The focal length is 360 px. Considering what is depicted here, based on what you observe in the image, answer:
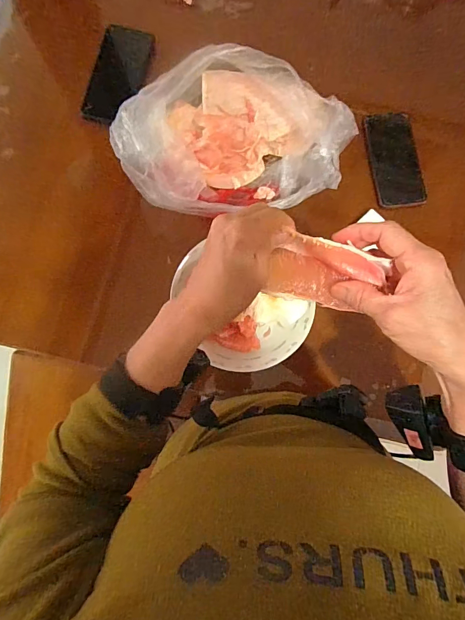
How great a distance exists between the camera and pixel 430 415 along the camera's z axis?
304 mm

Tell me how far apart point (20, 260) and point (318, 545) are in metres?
0.554

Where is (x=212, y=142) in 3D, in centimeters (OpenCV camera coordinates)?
(-2.6, -22.5, 49.9)

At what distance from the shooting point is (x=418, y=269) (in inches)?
9.68

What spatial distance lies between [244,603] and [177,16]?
76.6cm

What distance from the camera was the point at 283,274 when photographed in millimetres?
313

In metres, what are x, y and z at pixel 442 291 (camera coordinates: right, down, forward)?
(0.143, -0.012, 0.245)

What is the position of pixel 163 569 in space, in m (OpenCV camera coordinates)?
(-0.036, 0.136, 0.188)

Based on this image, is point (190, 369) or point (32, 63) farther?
point (32, 63)

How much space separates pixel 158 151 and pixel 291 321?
10.93 inches

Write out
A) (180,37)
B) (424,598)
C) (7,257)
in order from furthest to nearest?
(180,37) > (7,257) > (424,598)

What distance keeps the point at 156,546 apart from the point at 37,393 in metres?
0.739

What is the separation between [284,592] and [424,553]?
3.13 inches

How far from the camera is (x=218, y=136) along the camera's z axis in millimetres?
509

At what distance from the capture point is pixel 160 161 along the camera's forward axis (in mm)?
457

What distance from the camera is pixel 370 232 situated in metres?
0.271

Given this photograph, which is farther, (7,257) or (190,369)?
(7,257)

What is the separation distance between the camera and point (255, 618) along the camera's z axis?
164 mm

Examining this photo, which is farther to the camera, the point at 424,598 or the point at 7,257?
the point at 7,257

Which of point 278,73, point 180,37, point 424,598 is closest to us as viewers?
point 424,598

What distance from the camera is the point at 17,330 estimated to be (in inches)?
22.21

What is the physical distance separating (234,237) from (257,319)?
22.6cm

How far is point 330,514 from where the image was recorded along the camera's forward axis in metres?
0.211
